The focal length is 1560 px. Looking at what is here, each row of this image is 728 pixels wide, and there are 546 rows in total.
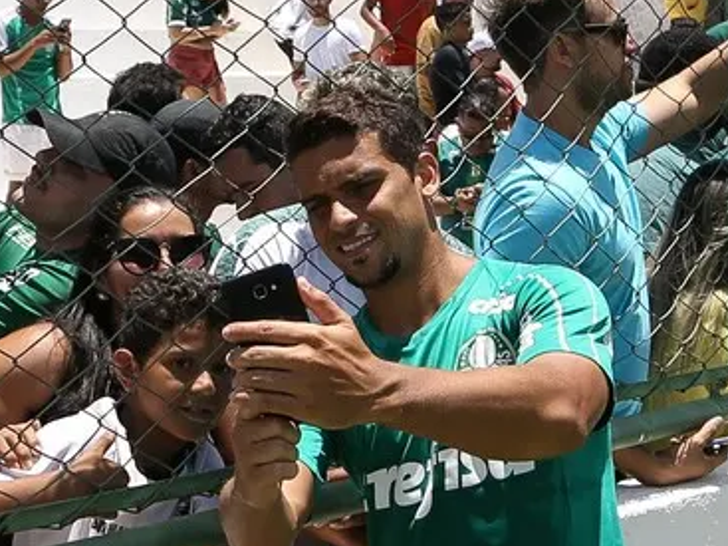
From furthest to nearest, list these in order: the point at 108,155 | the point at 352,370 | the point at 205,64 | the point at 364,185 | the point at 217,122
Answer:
the point at 205,64, the point at 217,122, the point at 108,155, the point at 364,185, the point at 352,370

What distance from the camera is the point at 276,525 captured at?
7.32ft

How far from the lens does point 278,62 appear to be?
39.3 ft

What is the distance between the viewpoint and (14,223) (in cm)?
335

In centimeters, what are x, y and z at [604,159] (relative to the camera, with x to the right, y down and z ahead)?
(49, -23, 320)

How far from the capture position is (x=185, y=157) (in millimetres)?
3949

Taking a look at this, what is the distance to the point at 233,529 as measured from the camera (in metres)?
2.24

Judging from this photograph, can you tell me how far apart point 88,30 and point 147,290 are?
29.4ft

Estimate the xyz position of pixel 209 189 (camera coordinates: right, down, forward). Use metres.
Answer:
(-0.37, -0.20, 3.70)

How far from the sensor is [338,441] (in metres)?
2.45

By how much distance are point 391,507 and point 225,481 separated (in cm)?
27

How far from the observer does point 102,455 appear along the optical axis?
2.38 meters

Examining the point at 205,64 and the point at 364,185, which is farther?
the point at 205,64

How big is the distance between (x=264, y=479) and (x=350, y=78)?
2.06ft

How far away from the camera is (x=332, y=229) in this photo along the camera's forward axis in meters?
2.25

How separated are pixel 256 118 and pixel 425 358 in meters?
1.31

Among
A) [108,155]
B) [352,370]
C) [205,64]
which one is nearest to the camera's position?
[352,370]

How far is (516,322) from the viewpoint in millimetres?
2277

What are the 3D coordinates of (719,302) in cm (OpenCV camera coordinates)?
(77, 6, 339)

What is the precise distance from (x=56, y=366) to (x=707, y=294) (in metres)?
1.45

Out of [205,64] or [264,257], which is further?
[205,64]

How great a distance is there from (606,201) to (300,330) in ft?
4.63

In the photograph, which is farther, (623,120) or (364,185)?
(623,120)
